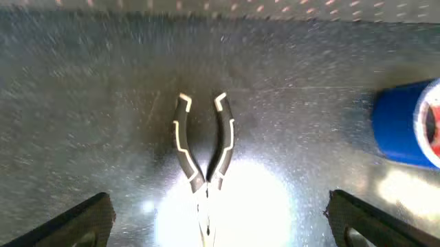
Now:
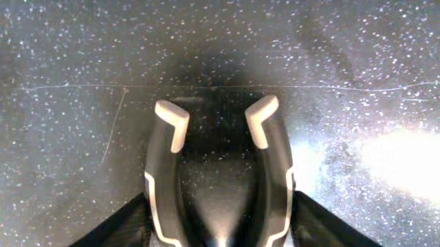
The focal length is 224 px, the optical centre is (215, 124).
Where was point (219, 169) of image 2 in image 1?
[198, 126]
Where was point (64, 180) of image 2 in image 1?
[129, 133]
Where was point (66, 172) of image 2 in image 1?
[130, 129]
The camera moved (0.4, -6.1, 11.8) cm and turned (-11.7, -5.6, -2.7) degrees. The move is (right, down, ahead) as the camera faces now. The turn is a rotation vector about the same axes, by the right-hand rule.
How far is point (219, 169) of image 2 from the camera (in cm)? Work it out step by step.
Match in image 1: (198, 126)
Lens distortion: small
With the camera's turn undone = (198, 126) rotated by (11.7, 5.6, 2.7) degrees = (221, 79)
Shift in y = 79 - 169 = -90 px
Pixels from centre = 79 - 124 = -45 px
Depth = (focal length * move down - pixels from centre * move ahead) / shift = (224 * (-6.1) - (-45) * 11.8) / (-90) = (-1366.4 - (-531)) / (-90) = -835.4 / (-90) = 9.3 cm
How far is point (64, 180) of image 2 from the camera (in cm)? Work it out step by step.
Match in image 1: (129, 133)
Lens distortion: small
With the camera's turn undone = (129, 133) rotated by (11.7, 5.6, 2.7) degrees = (153, 84)
Shift in y = 84 - 180 = -96 px
Pixels from centre = 84 - 124 = -40 px
Depth = (focal length * move down - pixels from centre * move ahead) / shift = (224 * (-6.1) - (-40) * 11.8) / (-96) = (-1366.4 - (-472)) / (-96) = -894.4 / (-96) = 9.3 cm
